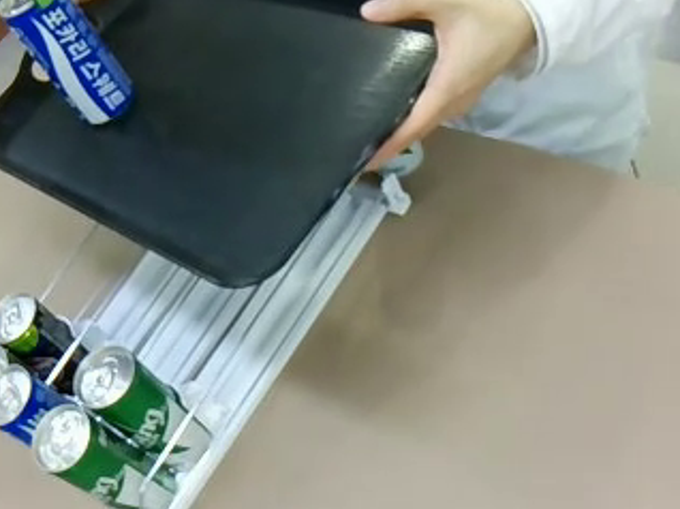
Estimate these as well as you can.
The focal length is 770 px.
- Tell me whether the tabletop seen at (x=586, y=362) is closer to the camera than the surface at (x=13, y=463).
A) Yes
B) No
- A
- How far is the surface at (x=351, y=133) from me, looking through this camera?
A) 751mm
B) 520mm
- B
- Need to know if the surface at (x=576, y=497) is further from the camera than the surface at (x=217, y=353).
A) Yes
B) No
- B
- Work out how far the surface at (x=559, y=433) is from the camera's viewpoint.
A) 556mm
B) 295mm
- A
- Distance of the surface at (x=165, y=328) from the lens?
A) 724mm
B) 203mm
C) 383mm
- A
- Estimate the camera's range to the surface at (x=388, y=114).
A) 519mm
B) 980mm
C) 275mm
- A
